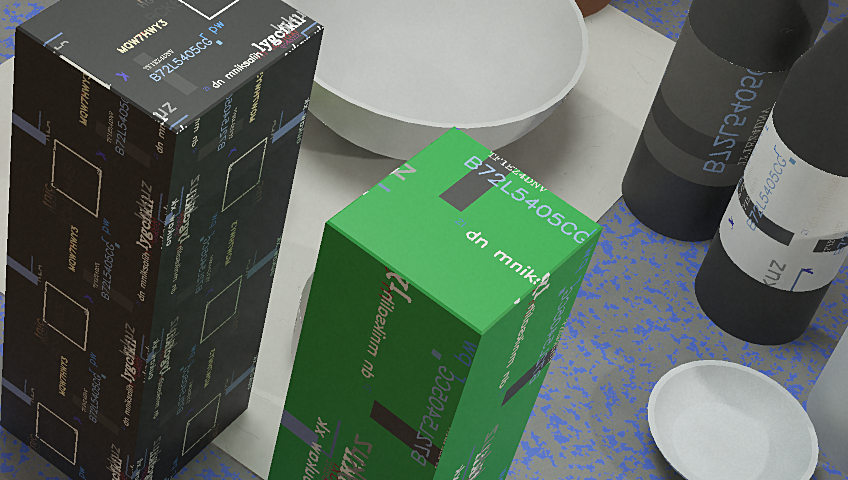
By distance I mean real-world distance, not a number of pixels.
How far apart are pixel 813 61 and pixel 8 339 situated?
0.359 metres

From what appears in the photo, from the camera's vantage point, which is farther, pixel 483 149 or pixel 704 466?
pixel 704 466

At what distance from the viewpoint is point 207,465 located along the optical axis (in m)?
0.736

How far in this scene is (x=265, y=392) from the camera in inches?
30.18

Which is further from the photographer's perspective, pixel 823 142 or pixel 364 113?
pixel 364 113

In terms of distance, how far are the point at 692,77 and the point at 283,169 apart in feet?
0.844

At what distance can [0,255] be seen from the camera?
2.594 ft

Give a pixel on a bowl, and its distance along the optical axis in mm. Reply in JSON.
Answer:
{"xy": [442, 68], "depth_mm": 935}

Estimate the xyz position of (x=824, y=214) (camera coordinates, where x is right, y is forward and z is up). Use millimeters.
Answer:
(179, 784, 11)

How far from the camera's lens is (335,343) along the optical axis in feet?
2.003

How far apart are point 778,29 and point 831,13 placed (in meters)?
0.280

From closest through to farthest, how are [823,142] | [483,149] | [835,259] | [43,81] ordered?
[43,81]
[483,149]
[823,142]
[835,259]

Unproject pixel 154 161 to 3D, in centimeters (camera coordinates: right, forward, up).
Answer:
(-8.8, 56.9, 2.6)

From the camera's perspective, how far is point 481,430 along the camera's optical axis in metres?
0.631

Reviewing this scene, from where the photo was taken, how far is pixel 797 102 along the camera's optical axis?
0.761 meters

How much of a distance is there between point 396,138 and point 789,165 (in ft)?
0.600

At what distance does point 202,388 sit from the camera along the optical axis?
0.698 metres

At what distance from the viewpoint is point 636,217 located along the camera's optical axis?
0.890 m
